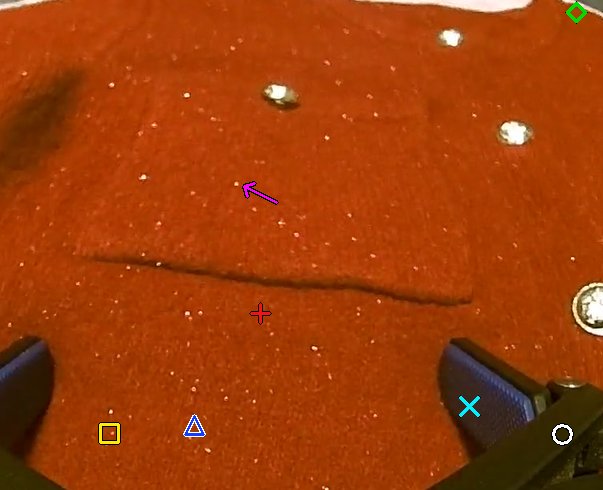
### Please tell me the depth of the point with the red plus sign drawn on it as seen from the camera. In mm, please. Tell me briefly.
156 millimeters or so.

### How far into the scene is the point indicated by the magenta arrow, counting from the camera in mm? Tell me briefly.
It's about 194 millimeters away.

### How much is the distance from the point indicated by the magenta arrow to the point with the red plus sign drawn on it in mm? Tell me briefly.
Around 54 millimeters, point to point.

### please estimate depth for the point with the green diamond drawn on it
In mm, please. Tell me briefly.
Estimated at 380 millimeters.

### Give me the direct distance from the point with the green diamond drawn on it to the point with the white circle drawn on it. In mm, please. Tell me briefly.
390 millimeters

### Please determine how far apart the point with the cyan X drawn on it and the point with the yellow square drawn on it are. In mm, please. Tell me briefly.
80 millimeters or so.

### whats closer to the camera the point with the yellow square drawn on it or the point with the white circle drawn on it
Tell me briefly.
It looks like the point with the white circle drawn on it is nearer.

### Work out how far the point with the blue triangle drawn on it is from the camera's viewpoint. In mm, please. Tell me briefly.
Roughly 129 millimeters from the viewpoint.

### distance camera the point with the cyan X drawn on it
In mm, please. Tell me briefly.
Approximately 126 millimeters.

